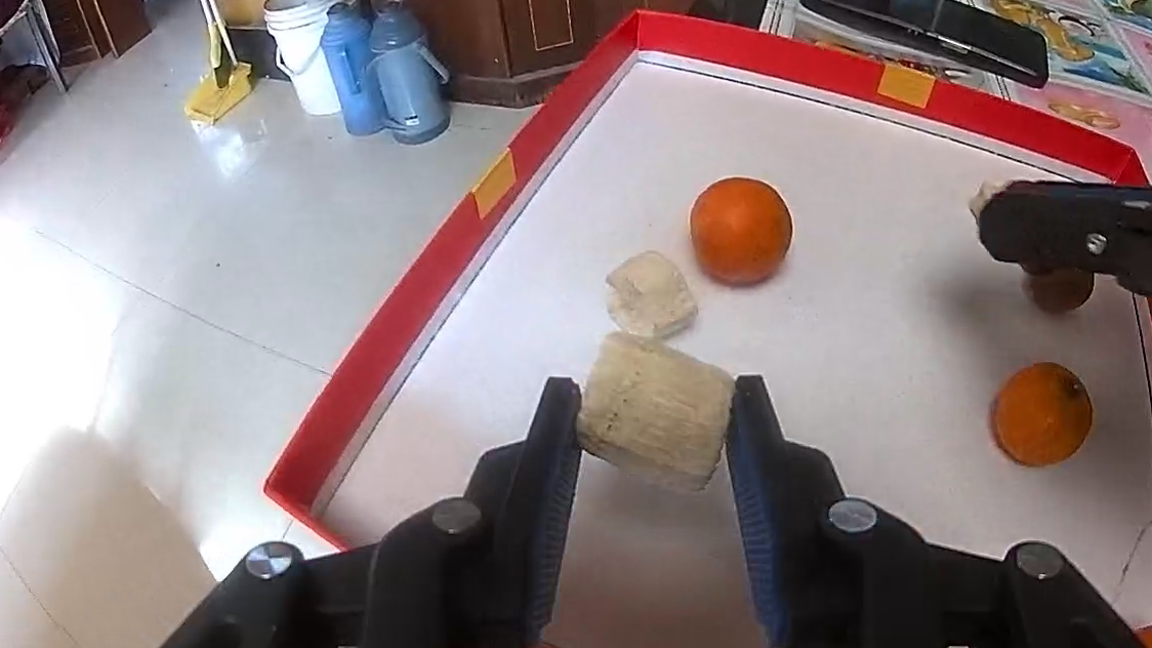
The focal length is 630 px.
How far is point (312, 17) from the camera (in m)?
1.462
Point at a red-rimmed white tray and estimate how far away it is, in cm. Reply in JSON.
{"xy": [497, 184], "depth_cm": 21.2}
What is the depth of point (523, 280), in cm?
20.9
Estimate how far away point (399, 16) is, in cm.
139.8
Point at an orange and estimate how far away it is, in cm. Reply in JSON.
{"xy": [740, 230], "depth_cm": 18.9}
